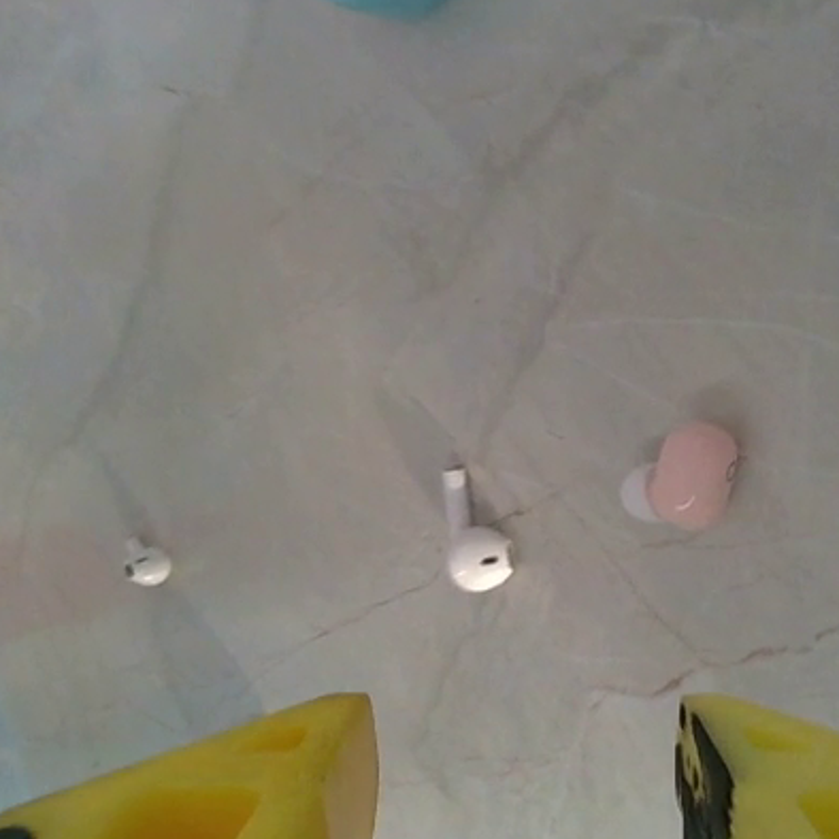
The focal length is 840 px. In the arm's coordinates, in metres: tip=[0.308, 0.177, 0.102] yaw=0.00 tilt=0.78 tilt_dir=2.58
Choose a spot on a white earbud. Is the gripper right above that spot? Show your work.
White earbud: pixel (475, 552)
Going straight down, the gripper lands at: (819, 576)
Offset right in the image ~ -0.080 m
Offset up in the image ~ -0.005 m (as if seen from straight overhead; perspective puts the point's pixel above the landing spot)
Image right, in the arm's axes = (cos(yaw), sin(yaw)) = (cos(0.00), sin(0.00)) = (1.000, 0.000)
Image up, in the arm's axes = (-sin(yaw), cos(yaw)) = (0.000, 1.000)
Move = offset right * image right + offset up * image up = -0.080 * (1.000, 0.000) + (-0.005) * (0.000, 1.000) = (-0.080, -0.005) m
Goal = tip + move = (0.308, 0.177) + (-0.080, -0.005) = (0.228, 0.172) m
Length of the move = sqrt((-0.080)**2 + (-0.005)**2) = 0.080 m
Lined up (within 0.02 m)? 0.080 >= 0.02, so no
